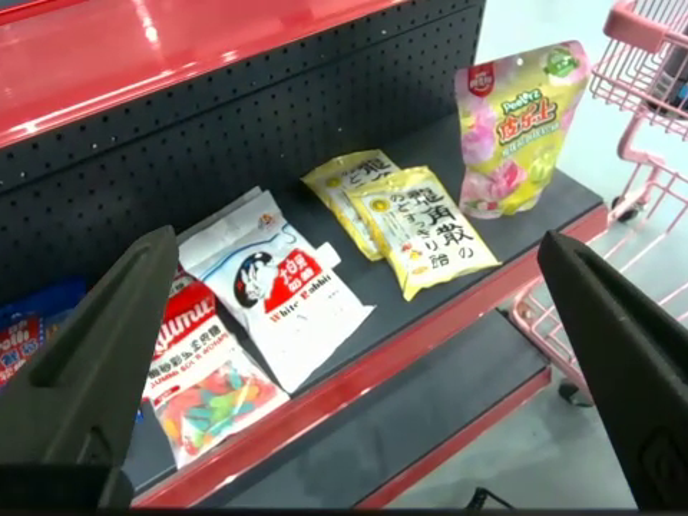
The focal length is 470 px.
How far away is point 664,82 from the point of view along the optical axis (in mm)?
604

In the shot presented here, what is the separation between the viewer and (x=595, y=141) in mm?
1418

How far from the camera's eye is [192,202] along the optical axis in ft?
2.033

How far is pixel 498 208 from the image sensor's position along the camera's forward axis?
0.643m

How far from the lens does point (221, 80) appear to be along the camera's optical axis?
21.36 inches

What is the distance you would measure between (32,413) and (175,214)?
57.7cm

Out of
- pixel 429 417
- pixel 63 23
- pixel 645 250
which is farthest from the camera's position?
pixel 645 250

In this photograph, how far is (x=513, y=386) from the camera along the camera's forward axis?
3.049ft

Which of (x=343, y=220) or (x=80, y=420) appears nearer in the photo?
(x=80, y=420)

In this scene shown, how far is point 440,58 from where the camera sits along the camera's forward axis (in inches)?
28.39

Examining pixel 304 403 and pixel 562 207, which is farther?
pixel 562 207

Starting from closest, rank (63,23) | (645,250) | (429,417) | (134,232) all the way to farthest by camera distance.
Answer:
(63,23)
(134,232)
(429,417)
(645,250)

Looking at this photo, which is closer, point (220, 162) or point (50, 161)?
point (50, 161)

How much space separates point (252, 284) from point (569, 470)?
768 millimetres

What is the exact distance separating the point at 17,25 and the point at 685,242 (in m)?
1.450

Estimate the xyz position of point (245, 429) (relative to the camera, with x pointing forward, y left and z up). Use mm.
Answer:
(474, 101, -176)

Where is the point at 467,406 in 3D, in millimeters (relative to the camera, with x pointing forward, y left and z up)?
(904, -235, -284)

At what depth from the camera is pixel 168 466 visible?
0.451 metres

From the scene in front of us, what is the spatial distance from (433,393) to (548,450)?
10.33 inches

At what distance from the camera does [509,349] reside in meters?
0.972

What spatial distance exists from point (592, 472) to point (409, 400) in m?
0.383

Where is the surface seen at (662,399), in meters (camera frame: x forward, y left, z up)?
(0.083, -0.055, -0.024)

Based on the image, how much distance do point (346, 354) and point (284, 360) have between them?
0.069 meters
